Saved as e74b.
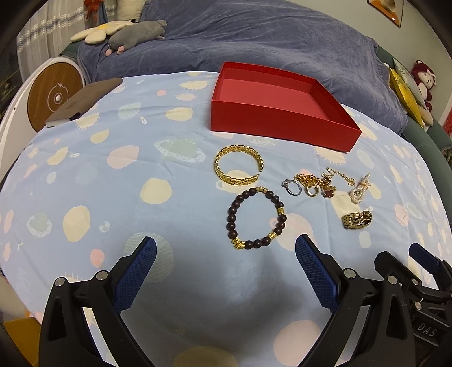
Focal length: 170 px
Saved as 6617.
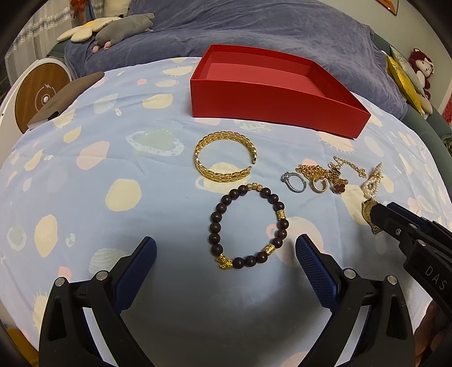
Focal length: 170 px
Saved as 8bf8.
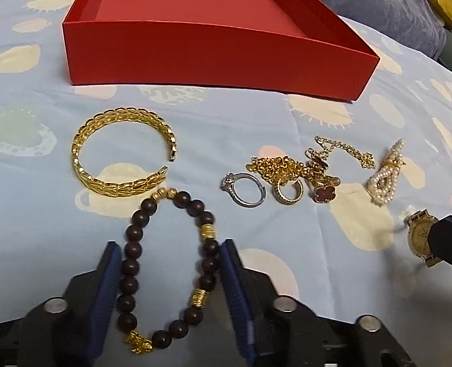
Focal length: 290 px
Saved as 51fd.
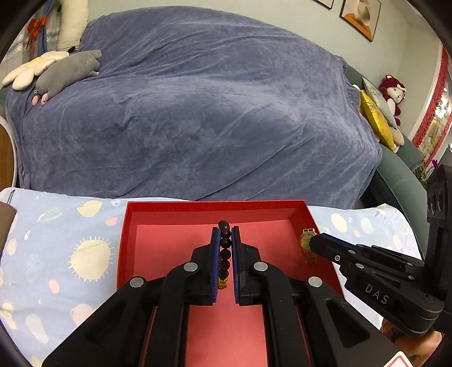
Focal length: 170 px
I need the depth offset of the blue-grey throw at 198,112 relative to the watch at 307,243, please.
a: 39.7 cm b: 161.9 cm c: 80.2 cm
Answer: a: 39.7 cm
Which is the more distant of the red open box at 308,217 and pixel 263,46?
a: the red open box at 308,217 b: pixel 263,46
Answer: b: pixel 263,46
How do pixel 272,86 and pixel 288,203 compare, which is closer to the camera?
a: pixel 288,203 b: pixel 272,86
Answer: a: pixel 288,203
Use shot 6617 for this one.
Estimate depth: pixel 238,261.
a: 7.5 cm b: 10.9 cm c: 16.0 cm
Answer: b: 10.9 cm
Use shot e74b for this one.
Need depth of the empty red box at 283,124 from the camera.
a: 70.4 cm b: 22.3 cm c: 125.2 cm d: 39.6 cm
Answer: b: 22.3 cm
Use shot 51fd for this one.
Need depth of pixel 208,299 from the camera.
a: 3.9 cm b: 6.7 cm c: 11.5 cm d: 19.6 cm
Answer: b: 6.7 cm
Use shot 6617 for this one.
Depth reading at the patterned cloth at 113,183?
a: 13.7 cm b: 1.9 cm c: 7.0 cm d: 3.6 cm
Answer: a: 13.7 cm
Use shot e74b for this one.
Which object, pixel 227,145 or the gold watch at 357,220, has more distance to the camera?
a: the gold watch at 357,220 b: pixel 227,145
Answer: b: pixel 227,145
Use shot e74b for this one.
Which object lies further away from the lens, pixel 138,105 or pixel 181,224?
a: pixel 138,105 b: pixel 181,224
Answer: a: pixel 138,105
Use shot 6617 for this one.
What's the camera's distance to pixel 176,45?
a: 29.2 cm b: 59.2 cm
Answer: b: 59.2 cm
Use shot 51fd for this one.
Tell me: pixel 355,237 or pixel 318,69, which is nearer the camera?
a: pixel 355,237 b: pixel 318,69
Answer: a: pixel 355,237
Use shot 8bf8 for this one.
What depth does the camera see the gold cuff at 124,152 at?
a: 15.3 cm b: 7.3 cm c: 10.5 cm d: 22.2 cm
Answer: a: 15.3 cm
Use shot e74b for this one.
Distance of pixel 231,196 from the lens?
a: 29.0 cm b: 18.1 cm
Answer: b: 18.1 cm
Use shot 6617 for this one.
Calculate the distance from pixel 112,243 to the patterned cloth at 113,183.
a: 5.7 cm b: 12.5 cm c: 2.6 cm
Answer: a: 5.7 cm
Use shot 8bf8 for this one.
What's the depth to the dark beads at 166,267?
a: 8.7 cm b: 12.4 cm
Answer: b: 12.4 cm
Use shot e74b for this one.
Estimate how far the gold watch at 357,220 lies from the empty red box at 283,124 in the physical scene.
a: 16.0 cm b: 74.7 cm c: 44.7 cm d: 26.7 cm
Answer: a: 16.0 cm
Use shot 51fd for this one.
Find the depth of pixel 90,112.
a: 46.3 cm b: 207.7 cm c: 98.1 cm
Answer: a: 46.3 cm
